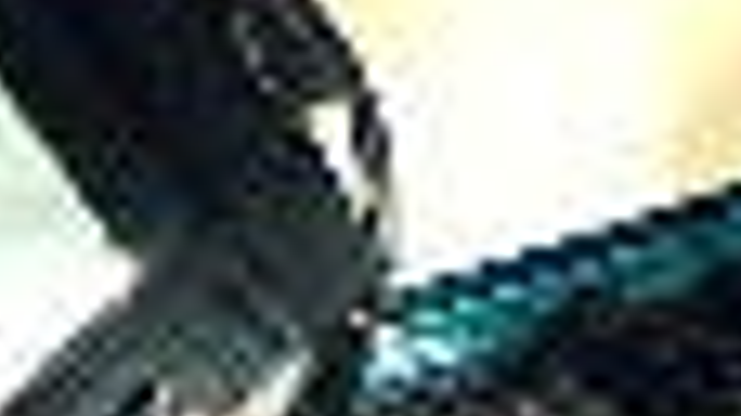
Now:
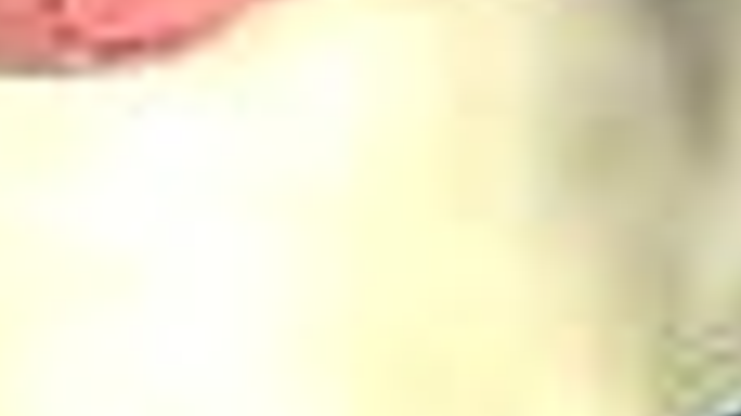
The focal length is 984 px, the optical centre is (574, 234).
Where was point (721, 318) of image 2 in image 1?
[679, 107]
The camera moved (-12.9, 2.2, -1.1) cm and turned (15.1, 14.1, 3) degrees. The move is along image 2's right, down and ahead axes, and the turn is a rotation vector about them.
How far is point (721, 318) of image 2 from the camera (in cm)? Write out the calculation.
Match in image 1: (679, 107)
Lens distortion: small
Without the rotation = (679, 107) rotated by (-15.1, -14.1, -3) degrees = (434, 370)
Parallax in x = 434 - 721 = -287 px
Pixels from centre = 434 - 574 = -140 px
Depth = (focal length * move right - pixels from centre * move ahead) / parallax = (984 * (-12.9) - (-140) * (-1.1)) / (-287) = (-12693.6 - 154) / (-287) = -12847.6 / (-287) = 44.8 cm
